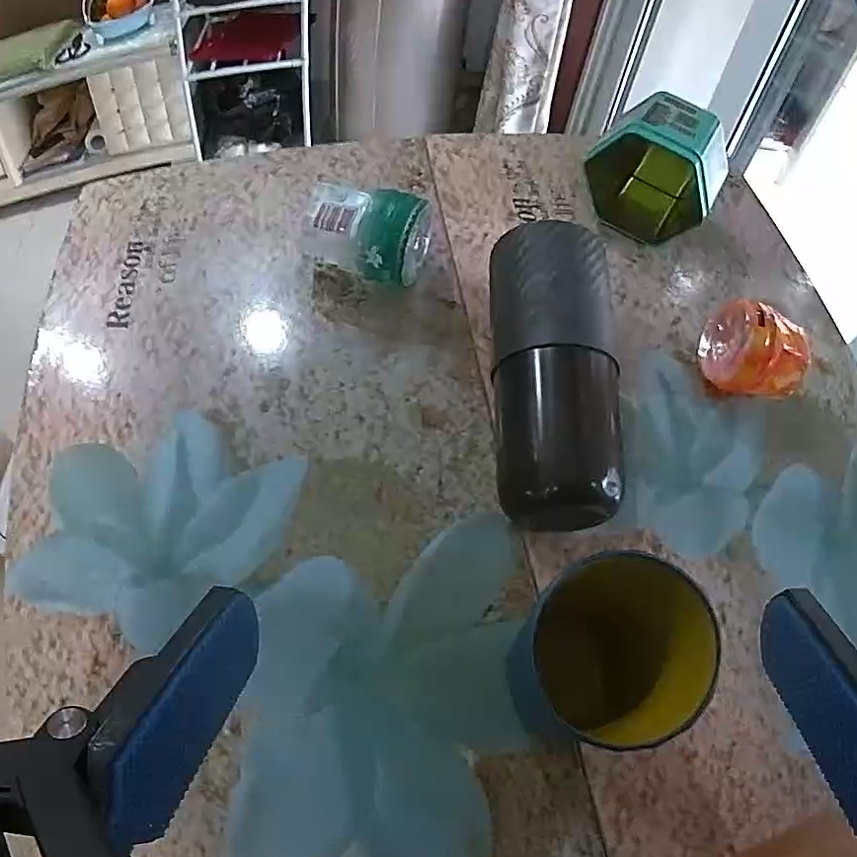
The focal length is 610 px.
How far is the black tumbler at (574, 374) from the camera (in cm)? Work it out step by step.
Real span: about 6.9 cm
Edges: (493, 378), (618, 373)
Span in the image = sqrt((618 - 493)^2 + (378 - 373)^2) = 125 px
Distance = focal length * real span / span in the image = 610 * 6.9 / 125 = 33.7 cm
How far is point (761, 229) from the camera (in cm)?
53.2
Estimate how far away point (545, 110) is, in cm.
141.2
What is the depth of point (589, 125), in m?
1.53
